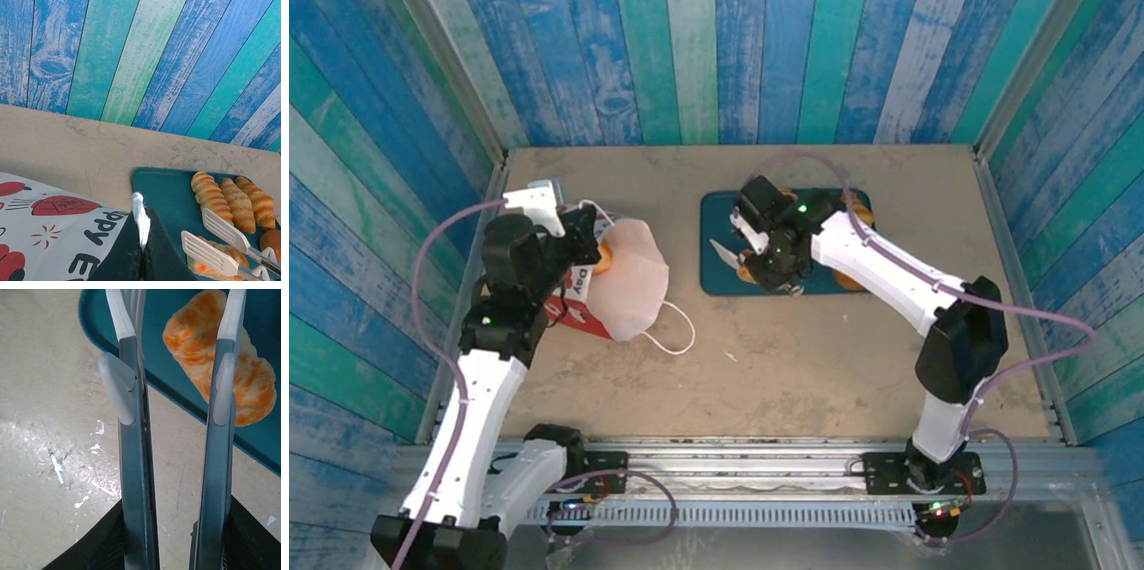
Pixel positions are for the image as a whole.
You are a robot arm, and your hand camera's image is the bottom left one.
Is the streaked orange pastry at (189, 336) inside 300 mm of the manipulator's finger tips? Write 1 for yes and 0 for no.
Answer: 1
